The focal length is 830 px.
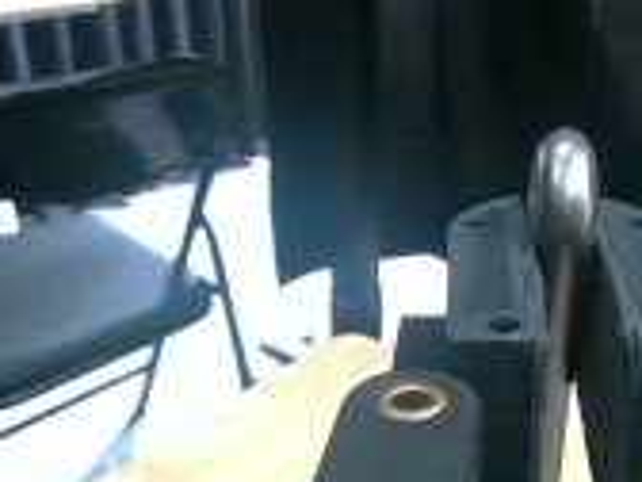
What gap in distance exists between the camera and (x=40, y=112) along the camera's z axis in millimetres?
918

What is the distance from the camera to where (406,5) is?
1.534m

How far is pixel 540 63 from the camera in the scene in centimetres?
141.6

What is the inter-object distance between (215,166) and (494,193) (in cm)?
65.0

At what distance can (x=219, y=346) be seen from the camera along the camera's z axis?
182.6 centimetres

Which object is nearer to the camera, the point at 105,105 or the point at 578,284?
the point at 578,284

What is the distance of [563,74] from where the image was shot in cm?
138.9

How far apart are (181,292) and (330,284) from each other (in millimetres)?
580

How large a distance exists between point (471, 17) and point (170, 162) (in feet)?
2.251

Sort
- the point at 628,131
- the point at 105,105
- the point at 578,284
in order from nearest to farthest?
1. the point at 578,284
2. the point at 105,105
3. the point at 628,131

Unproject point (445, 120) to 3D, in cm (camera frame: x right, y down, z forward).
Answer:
(24.7, -23.7, 162.1)

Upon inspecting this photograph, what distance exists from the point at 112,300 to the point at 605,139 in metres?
0.821

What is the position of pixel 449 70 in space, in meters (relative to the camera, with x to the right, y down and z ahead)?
(0.247, -0.325, 1.570)

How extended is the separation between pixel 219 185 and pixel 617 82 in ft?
5.121

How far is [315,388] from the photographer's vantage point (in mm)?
691

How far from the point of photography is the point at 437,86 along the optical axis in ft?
5.278

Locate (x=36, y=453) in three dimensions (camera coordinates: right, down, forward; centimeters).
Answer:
(-47.7, 36.5, 153.0)

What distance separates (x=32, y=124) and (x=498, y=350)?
2.988 feet

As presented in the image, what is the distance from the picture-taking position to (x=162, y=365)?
175.9 cm

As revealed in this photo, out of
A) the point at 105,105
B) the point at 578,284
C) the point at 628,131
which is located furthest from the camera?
the point at 628,131

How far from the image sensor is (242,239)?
2326 mm
